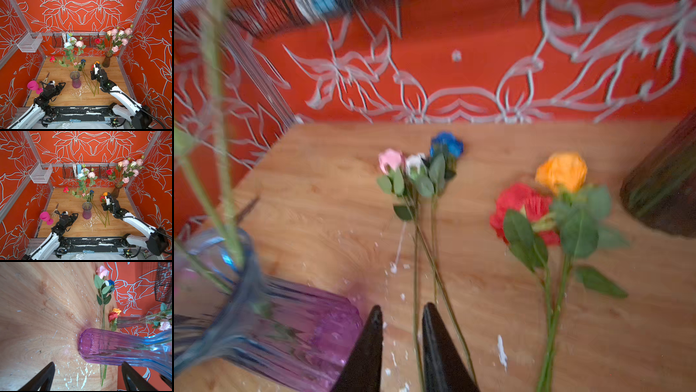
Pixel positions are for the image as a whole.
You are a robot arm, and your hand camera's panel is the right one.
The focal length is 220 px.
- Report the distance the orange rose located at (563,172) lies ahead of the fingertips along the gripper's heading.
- The orange rose located at (563,172): 0.242 m.
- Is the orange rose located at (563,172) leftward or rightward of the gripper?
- Confirmed: right.
